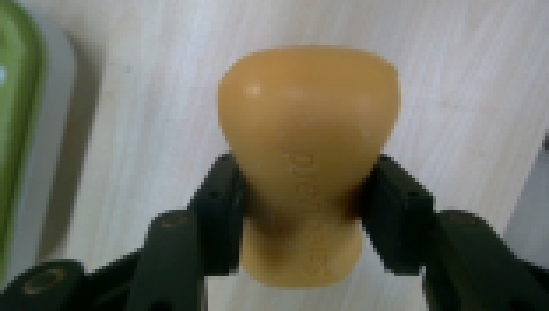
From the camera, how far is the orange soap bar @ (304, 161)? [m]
0.076m.
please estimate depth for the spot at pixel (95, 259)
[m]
0.143m.
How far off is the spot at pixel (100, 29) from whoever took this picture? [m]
0.130m.
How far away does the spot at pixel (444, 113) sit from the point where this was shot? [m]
0.155m.
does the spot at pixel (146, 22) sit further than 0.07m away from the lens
Yep.
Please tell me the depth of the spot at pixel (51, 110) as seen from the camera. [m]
0.112m.
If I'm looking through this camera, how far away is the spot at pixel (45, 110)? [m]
0.109m.
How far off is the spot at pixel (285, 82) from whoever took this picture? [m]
0.070m.
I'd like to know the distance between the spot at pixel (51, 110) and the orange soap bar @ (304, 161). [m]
0.106m.
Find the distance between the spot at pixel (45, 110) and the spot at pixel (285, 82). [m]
0.100m.
